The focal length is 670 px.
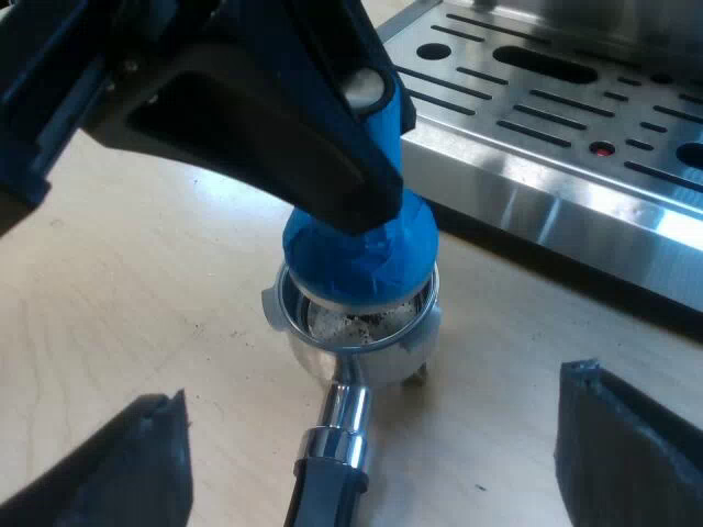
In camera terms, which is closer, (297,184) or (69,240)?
(297,184)

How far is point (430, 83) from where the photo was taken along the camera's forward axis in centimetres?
34.2

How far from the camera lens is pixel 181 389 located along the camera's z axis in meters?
0.293

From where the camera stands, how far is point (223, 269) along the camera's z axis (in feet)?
1.121

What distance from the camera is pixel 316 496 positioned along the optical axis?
8.56 inches

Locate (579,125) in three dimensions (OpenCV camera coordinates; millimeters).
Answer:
(100, -69, 310)

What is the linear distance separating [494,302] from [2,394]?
0.224m

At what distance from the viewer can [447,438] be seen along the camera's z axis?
0.266 meters

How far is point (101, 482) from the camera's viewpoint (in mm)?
80

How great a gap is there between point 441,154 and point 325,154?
160mm

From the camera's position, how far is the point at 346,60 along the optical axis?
183mm

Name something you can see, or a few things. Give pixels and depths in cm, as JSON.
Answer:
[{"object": "blue tamper", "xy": [363, 247], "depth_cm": 20.3}, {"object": "holder", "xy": [357, 329], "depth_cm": 24.7}]

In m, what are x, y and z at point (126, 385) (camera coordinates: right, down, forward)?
(-0.103, 0.048, 0.296)

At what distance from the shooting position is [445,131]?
0.316 m

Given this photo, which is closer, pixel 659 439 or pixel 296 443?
pixel 659 439

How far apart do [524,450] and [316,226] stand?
0.410 feet

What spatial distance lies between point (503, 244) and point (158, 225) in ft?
0.609

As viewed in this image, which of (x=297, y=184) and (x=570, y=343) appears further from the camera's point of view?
(x=570, y=343)
